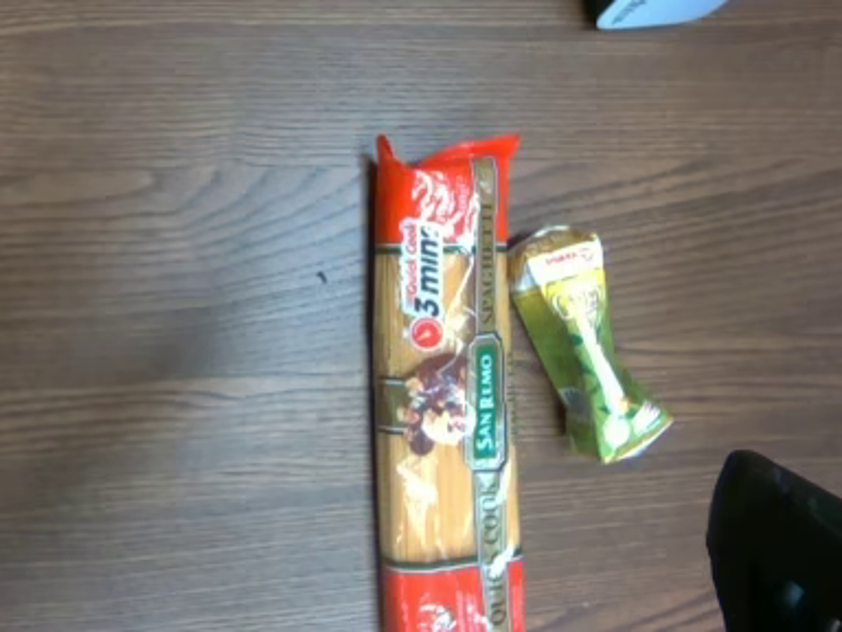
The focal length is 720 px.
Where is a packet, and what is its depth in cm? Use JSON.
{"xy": [619, 420], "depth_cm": 39.8}
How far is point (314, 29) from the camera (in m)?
0.446
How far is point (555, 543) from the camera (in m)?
0.450
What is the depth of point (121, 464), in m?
0.407
